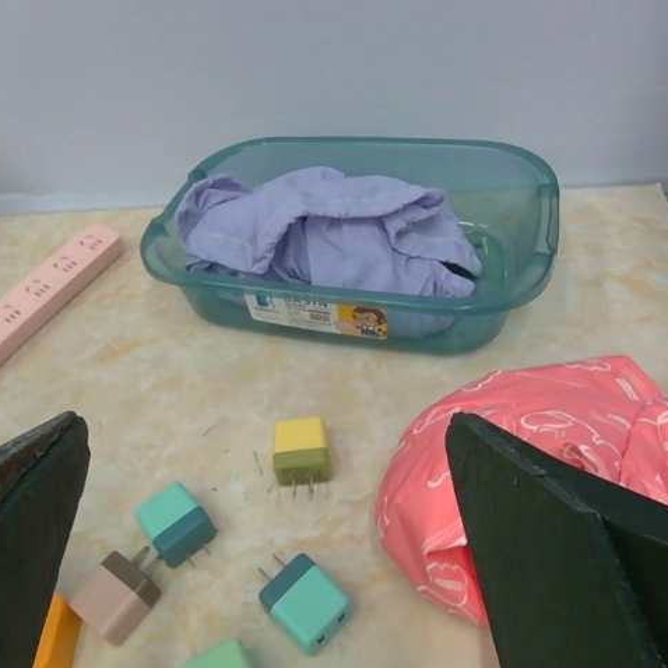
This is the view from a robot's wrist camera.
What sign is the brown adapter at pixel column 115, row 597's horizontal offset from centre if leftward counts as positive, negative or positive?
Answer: Positive
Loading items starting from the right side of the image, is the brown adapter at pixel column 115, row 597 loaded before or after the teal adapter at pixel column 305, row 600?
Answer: After
